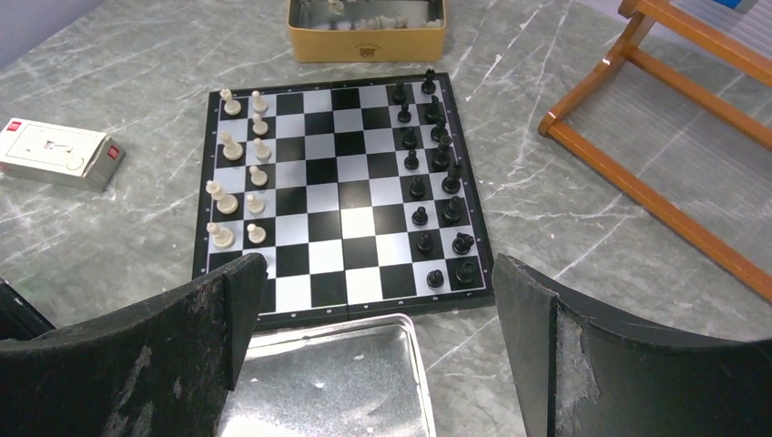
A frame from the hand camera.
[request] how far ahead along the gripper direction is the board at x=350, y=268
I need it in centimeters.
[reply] 12.0
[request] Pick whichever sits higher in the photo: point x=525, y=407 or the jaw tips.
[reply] The jaw tips
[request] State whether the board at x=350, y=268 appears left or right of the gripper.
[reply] left
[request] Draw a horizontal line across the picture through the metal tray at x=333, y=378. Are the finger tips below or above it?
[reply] Above
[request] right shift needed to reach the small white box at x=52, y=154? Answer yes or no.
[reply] No
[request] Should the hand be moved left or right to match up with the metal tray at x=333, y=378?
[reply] left
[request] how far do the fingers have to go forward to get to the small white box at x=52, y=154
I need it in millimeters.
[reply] 222
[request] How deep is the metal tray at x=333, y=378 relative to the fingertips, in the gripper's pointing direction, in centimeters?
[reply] 3.1
